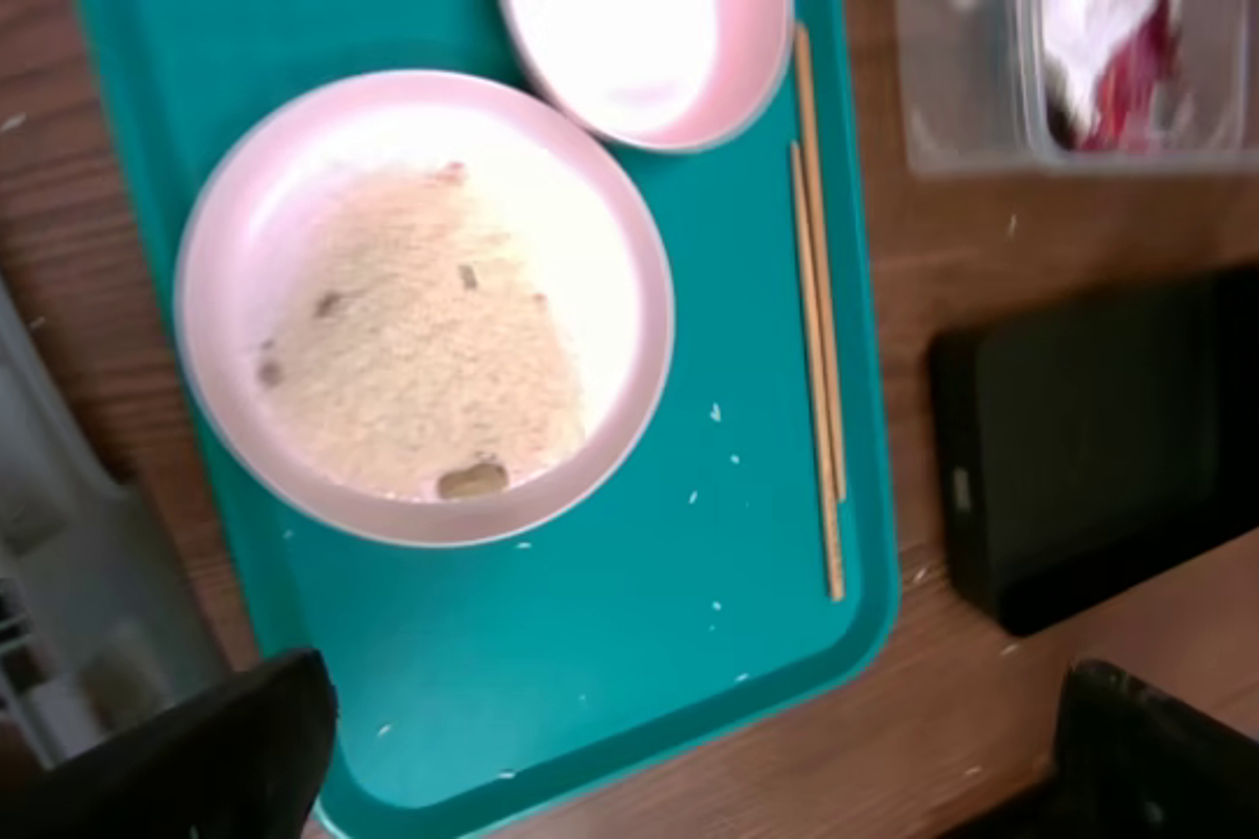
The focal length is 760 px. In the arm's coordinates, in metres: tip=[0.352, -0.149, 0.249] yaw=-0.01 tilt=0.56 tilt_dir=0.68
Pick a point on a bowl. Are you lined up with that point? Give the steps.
Bowl: pixel (409, 120)
Going straight down, the gripper lands at: (441, 440)
Error right in the image ≈ -0.009 m
Error up in the image ≈ 0.127 m
Image right, in the arm's axes = (cos(yaw), sin(yaw)) = (cos(-0.01), sin(-0.01)) = (1.000, -0.010)
Image up, in the arm's axes = (-sin(yaw), cos(yaw)) = (0.010, 1.000)
Move = error right * image right + error up * image up = -0.009 * (1.000, -0.010) + 0.127 * (0.010, 1.000) = (-0.008, 0.127) m
Goal = tip + move = (0.352, -0.149) + (-0.008, 0.127) = (0.344, -0.022) m
Distance to move = sqrt((-0.008)^2 + 0.127^2) = 0.127 m
Lined up (within 0.02 m)? 0.127 >= 0.02, so no
